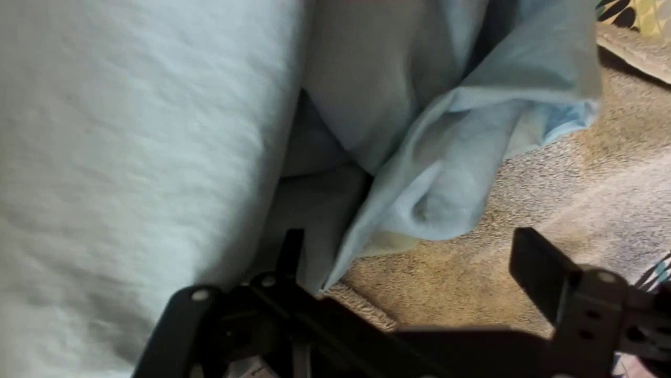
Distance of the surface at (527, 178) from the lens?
It's about 27.9 centimetres away.
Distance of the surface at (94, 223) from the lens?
It's about 12.2 centimetres away.
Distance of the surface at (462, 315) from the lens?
It's about 31.2 centimetres away.
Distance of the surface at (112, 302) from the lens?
It's about 12.7 centimetres away.
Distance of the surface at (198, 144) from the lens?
It's about 11.9 centimetres away.
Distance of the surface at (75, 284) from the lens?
It's about 12.4 centimetres away.
